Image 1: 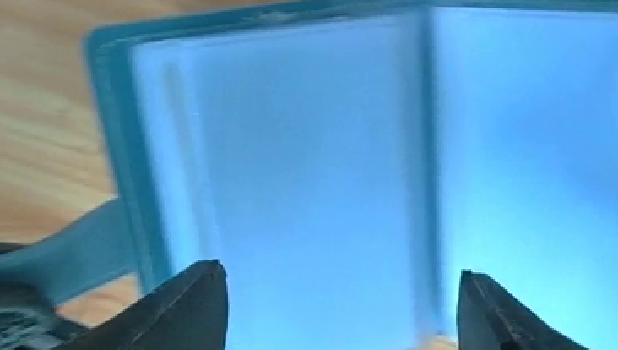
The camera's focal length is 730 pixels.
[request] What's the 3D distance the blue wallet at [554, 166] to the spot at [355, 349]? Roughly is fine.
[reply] about 3 inches
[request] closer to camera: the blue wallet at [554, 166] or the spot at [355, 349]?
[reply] the blue wallet at [554, 166]
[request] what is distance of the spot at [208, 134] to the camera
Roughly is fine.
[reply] about 7 inches
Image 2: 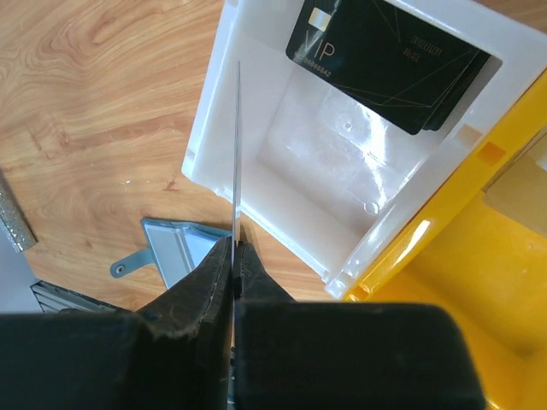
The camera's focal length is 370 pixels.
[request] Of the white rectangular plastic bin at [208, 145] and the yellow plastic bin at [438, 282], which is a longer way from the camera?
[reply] the yellow plastic bin
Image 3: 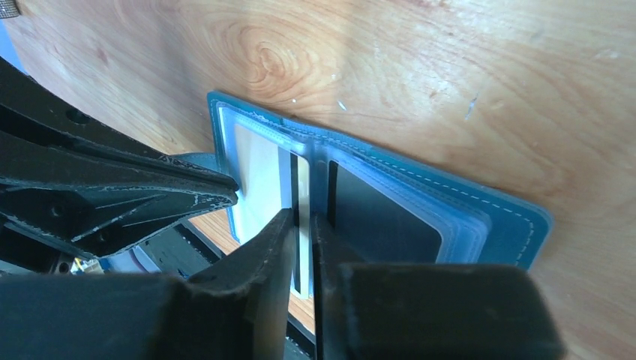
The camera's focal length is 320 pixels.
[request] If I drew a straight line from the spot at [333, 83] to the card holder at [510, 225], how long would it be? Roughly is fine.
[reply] about 3 inches
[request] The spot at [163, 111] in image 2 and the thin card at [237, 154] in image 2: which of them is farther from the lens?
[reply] the spot at [163, 111] in image 2
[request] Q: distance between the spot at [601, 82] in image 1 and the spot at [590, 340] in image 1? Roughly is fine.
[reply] about 3 inches
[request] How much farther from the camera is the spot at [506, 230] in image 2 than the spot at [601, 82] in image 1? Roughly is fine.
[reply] 2 inches
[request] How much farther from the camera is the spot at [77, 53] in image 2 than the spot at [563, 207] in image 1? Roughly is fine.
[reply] 7 inches
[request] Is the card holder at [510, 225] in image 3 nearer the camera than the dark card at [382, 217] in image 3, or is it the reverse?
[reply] the card holder
